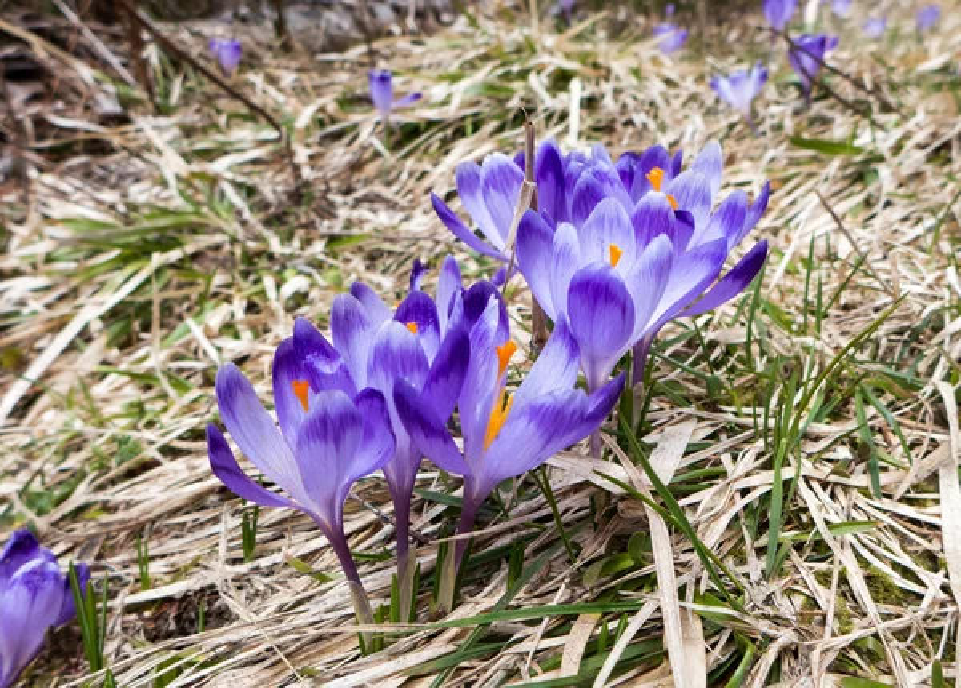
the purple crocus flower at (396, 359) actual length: 10.2 centimeters
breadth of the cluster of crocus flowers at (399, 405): 13.9 centimeters
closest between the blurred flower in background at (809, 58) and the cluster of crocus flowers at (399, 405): the cluster of crocus flowers
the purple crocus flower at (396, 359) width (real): 5.9 centimeters
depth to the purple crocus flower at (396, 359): 38.7 centimeters
